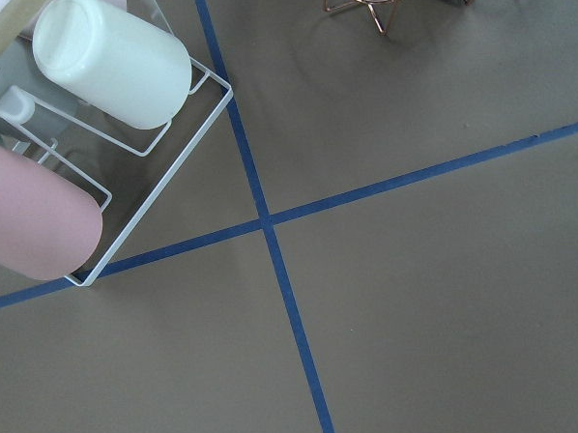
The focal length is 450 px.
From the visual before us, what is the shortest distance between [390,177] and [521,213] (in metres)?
0.124

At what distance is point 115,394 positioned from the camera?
395mm

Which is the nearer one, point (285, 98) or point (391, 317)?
point (391, 317)

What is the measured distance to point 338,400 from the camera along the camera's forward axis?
39.0 cm

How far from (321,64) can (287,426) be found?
1.094 ft

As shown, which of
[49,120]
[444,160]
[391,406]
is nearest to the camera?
[49,120]

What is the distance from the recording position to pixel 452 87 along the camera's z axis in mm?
427

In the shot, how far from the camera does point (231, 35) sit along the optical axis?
44.0cm

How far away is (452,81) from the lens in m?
0.428

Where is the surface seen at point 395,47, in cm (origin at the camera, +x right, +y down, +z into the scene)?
(10.3, -16.2, 43.4)

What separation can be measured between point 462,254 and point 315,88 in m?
0.206

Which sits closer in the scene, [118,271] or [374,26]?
[118,271]

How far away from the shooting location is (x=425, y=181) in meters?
0.415

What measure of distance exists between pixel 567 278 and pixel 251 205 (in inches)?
11.57

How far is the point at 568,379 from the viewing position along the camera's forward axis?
38.7 cm

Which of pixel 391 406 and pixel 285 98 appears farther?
pixel 285 98

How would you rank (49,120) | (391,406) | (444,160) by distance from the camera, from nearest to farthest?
(49,120) → (391,406) → (444,160)

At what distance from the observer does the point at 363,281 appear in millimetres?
403

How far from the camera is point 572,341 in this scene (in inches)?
15.40

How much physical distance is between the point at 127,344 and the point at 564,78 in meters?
0.476

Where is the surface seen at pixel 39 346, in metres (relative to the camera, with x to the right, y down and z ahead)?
(-0.223, 0.116, 0.403)

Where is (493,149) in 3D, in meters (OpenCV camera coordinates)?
(0.191, -0.063, 0.418)

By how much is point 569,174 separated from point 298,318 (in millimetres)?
284
